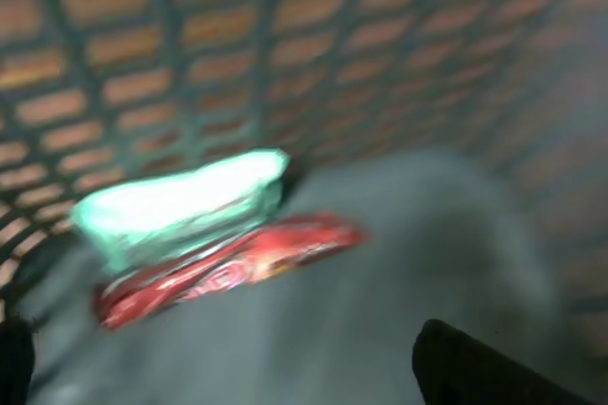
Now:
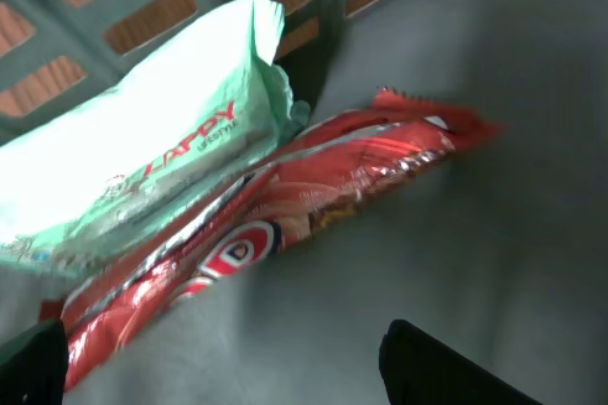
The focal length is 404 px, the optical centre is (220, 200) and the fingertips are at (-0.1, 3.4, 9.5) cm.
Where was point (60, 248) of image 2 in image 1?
[135, 245]
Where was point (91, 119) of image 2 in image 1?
[178, 185]
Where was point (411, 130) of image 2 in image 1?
[329, 230]
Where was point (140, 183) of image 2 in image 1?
[192, 222]
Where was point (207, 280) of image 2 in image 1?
[202, 290]
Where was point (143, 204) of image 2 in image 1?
[186, 233]
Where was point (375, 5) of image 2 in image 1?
[330, 166]
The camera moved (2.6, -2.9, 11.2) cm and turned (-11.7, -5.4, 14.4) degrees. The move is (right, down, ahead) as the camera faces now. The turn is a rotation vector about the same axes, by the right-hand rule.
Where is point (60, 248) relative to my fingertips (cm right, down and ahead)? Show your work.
Same point in image 1: (135, 245)
Lens distortion: small
With the camera's turn undone = (135, 245) rotated by (11.7, 5.4, -14.4) degrees = (178, 178)
Disparity in x = 178 − 60 = 118 px
Pixels from centre = 178 − 220 = -42 px
Depth = (focal length × move right − pixels from centre × move ahead) / disparity = (404 × 2.6 − (-42) × 11.2) / 118 = (1050.4 − (-470.4)) / 118 = 1520.8 / 118 = 12.9 cm
Right of the camera = (x − centre x) × depth / focal length = (60 − 220) × 12.9 / 404 = -5.1 cm
Down from the camera = (y − centre y) × depth / focal length = (248 − 200) × 12.9 / 404 = 1.5 cm
Offset = (right, down, depth) − fingertips = (-5.1, 1.5, 12.9) − (-0.1, 3.4, 9.5) = (-5.0, -1.9, 3.4) cm
Between the fingers? no
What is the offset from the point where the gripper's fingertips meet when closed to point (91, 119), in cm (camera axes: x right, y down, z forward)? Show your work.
Same point in image 1: (178, 185)
Lens distortion: small
With the camera's turn undone = (178, 185) rotated by (11.7, 5.4, -14.4) degrees = (202, 108)
Disparity in x = 202 − 91 = 111 px
Pixels from centre = 202 − 220 = -18 px
Depth = (focal length × move right − pixels from centre × move ahead) / disparity = (404 × 2.6 − (-18) × 11.2) / 111 = (1050.4 − (-201.6)) / 111 = 1252 / 111 = 11.3 cm
Right of the camera = (x − centre x) × depth / focal length = (91 − 220) × 11.3 / 404 = -3.6 cm
Down from the camera = (y − centre y) × depth / focal length = (119 − 200) × 11.3 / 404 = -2.3 cm
Offset = (right, down, depth) − fingertips = (-3.6, -2.3, 11.3) − (-0.1, 3.4, 9.5) = (-3.5, -5.7, 1.8) cm
Between the fingers? no
